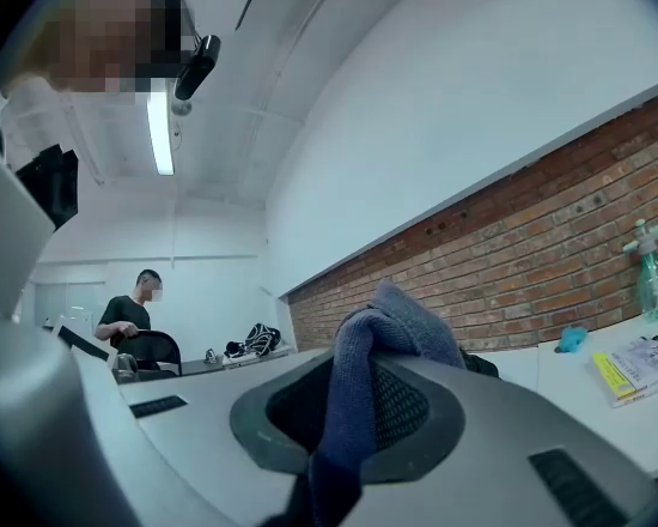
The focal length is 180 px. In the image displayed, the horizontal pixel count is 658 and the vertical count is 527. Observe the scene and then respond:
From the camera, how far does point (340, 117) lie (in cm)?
116.7

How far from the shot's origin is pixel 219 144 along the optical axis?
1829mm

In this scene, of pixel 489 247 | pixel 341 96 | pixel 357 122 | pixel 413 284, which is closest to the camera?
pixel 489 247

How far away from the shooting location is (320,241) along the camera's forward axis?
4.863ft

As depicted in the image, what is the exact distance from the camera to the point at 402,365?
77 mm

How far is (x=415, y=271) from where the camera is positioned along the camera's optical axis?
0.91 meters

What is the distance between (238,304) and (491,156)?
295.4 cm

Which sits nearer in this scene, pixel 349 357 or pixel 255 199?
pixel 349 357

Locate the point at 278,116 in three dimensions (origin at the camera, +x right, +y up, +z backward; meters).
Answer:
(-0.601, 1.602, -1.640)

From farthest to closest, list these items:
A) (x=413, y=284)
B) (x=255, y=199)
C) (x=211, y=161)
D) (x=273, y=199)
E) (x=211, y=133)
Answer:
(x=255, y=199)
(x=273, y=199)
(x=211, y=161)
(x=211, y=133)
(x=413, y=284)

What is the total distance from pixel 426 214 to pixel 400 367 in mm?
818

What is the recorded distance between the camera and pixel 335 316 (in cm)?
161.1

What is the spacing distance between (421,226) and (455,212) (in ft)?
0.63

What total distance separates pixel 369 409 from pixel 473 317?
2.761 ft

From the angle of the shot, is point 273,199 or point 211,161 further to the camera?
point 273,199

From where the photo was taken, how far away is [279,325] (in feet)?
8.46

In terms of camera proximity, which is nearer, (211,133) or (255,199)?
(211,133)

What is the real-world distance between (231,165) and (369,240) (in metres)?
2.34

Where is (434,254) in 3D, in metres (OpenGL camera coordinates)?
(0.526, 0.043, -0.804)

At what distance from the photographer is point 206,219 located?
2.64m

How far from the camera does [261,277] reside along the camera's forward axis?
2.76 metres

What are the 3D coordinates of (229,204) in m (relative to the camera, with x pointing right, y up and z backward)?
(-1.747, 1.008, -2.880)

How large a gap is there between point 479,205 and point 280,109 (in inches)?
81.49
